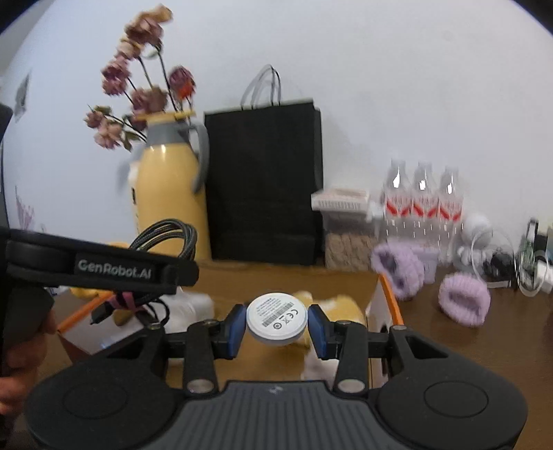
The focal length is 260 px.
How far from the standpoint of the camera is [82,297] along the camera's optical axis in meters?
0.352

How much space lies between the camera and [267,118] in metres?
0.453

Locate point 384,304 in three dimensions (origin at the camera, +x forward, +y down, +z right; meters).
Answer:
(0.267, 0.061, 0.120)

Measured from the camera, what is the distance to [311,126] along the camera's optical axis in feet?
1.379

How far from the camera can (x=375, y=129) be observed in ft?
1.608

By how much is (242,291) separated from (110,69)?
0.516m

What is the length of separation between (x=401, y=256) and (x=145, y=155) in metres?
0.469

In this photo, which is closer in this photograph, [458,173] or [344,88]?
[458,173]

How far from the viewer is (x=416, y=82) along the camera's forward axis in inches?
16.45

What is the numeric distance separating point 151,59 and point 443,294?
961 mm

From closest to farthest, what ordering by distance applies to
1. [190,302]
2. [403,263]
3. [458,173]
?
[190,302], [403,263], [458,173]

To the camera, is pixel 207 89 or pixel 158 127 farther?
pixel 207 89

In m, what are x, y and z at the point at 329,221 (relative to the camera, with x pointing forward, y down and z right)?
(0.461, -0.052, 0.095)

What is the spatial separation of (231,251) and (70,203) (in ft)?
3.134

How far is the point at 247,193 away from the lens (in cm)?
51.8

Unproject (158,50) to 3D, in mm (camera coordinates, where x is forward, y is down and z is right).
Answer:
(321, -358, -213)

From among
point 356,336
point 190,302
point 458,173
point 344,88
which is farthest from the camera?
point 344,88

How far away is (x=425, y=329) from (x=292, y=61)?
60.6cm

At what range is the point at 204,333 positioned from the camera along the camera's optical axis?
0.285 feet

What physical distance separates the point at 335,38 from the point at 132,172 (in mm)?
568

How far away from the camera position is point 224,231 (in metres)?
0.556

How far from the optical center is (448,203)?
44.4 cm

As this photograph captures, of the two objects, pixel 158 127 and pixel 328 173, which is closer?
pixel 158 127
